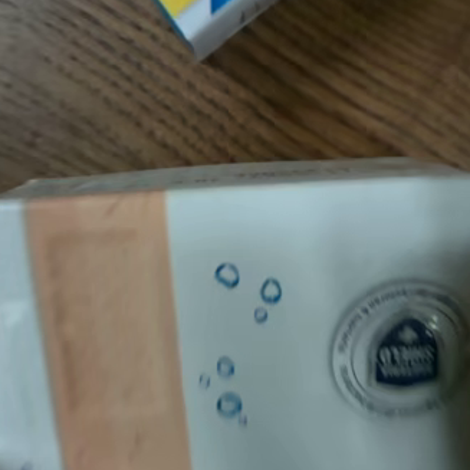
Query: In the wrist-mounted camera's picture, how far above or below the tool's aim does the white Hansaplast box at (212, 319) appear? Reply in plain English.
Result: 1.3 inches up relative to the gripper axis.
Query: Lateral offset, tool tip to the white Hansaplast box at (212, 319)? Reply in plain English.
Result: Just about 0.3 inches to the left.
